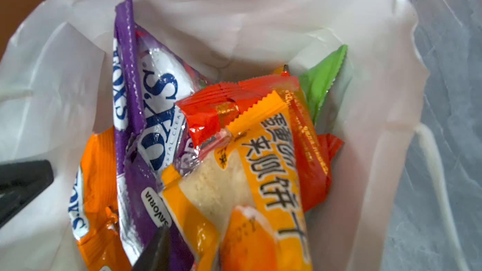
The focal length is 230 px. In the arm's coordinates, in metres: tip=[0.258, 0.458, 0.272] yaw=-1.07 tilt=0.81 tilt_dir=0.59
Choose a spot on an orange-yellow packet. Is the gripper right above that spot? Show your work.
Orange-yellow packet: pixel (245, 176)
Where the gripper would land: (210, 237)
Gap right in the image ≈ 0.015 m
Gap up in the image ≈ 0.021 m
Image right, in the arm's axes = (cos(yaw), sin(yaw)) = (cos(-1.07), sin(-1.07)) = (0.480, -0.877)
Image up, in the arm's axes = (-sin(yaw), cos(yaw)) = (0.877, 0.480)
Move = gap right × image right + gap up × image up = 0.015 × (0.480, -0.877) + 0.021 × (0.877, 0.480) = (0.026, -0.003) m
Goal = tip + move = (0.258, 0.458) + (0.026, -0.003) = (0.284, 0.455) m
Distance to move = √(0.026² + (-0.003)²) = 0.026 m
Lined up (within 0.02 m)? 0.026 ≥ 0.02, so no
